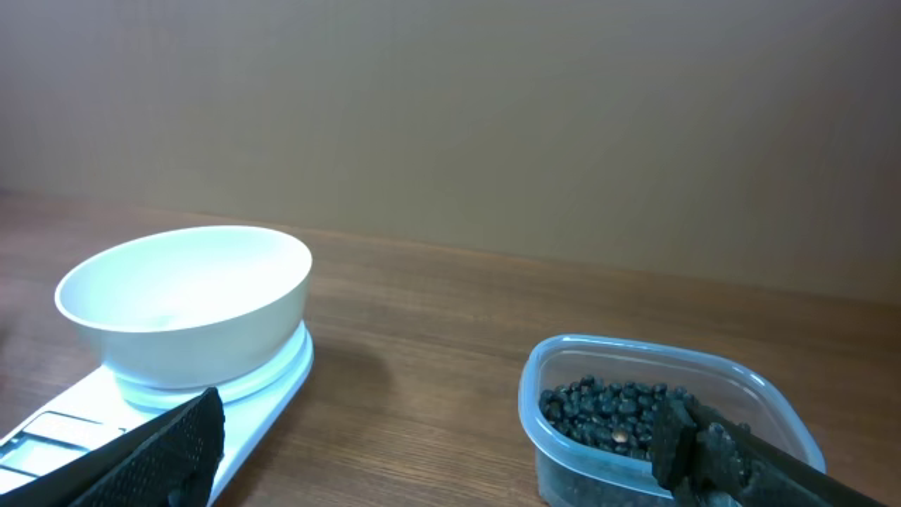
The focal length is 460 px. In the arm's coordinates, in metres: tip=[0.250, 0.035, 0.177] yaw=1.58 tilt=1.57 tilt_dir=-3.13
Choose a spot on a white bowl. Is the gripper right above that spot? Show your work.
White bowl: at (183, 302)
Spot straight below the gripper: below the picture
Gap right in the picture: about -0.223 m
Gap up in the picture: about 0.266 m
Picture right, in the arm's axes = (cos(yaw), sin(yaw)) = (cos(1.58), sin(1.58)) = (-0.009, 1.000)
Picture up, in the arm's axes = (-sin(yaw), cos(yaw)) = (-1.000, -0.009)
Move = gap right * picture right + gap up * picture up = -0.223 * (-0.009, 1.000) + 0.266 * (-1.000, -0.009) = (-0.264, -0.225) m
Target = tip + move = (0.250, 0.035) + (-0.264, -0.225) = (-0.014, -0.190) m
Distance to move = sqrt((-0.264)^2 + (-0.225)^2) = 0.347 m
Lined up (within 0.02 m)? 0.347 >= 0.02, so no
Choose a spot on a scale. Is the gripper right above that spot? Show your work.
Scale: at (104, 406)
Spot straight below the gripper: below the picture
Gap right in the picture: about -0.230 m
Gap up in the picture: about 0.168 m
Picture right, in the arm's axes = (cos(yaw), sin(yaw)) = (cos(1.58), sin(1.58)) = (-0.009, 1.000)
Picture up, in the arm's axes = (-sin(yaw), cos(yaw)) = (-1.000, -0.009)
Move = gap right * picture right + gap up * picture up = -0.230 * (-0.009, 1.000) + 0.168 * (-1.000, -0.009) = (-0.166, -0.232) m
Target = tip + move = (0.250, 0.035) + (-0.166, -0.232) = (0.084, -0.197) m
Distance to move = sqrt((-0.166)^2 + (-0.232)^2) = 0.285 m
Lined up (within 0.02 m)? 0.285 >= 0.02, so no
